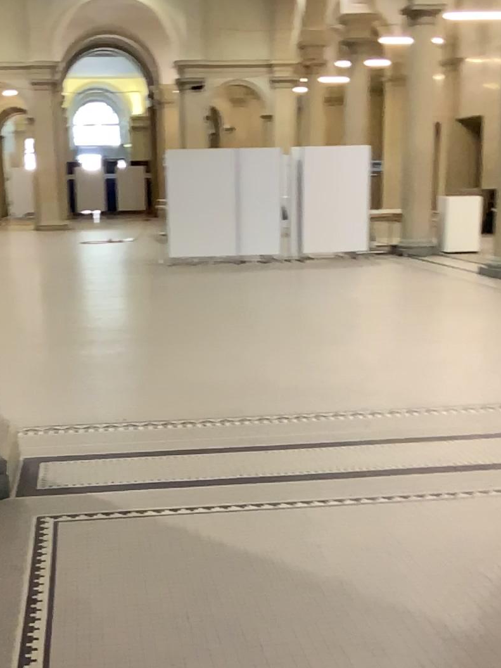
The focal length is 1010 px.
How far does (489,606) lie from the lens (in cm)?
358

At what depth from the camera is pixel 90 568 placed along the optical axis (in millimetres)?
3946

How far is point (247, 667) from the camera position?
10.3 feet

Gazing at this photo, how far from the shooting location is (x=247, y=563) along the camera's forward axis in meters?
3.99

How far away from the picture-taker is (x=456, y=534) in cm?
429

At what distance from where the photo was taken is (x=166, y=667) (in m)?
3.13
